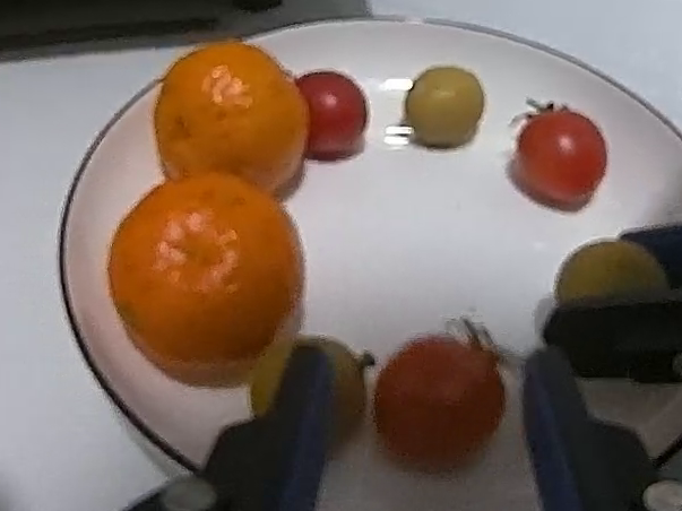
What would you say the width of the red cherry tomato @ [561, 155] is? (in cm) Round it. 3 cm.
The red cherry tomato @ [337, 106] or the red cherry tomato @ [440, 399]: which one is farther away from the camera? The red cherry tomato @ [337, 106].
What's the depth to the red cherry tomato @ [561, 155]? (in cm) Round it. 20 cm.
